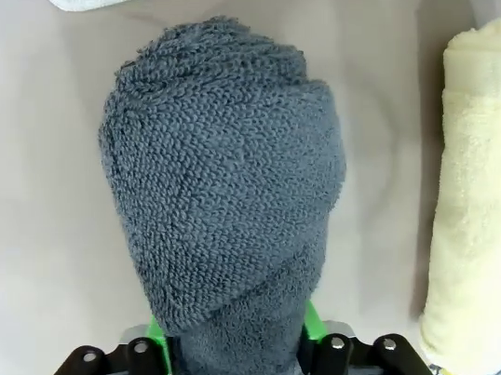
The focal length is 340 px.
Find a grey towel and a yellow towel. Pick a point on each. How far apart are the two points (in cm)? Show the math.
Grey towel: pixel (224, 204), depth ~ 8.7 cm
Yellow towel: pixel (476, 194), depth ~ 13.3 cm
Offset in the image plane ~ 12.1 cm
Depth offset = 13.3 - 8.7 = 4.6 cm
Distance = sqrt(offset in the image plane**2 + depth offset**2) = sqrt(12.1**2 + 4.6**2) = 12.9 cm
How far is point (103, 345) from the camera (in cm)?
18.6
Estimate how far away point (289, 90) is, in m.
0.085
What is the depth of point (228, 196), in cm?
8.7
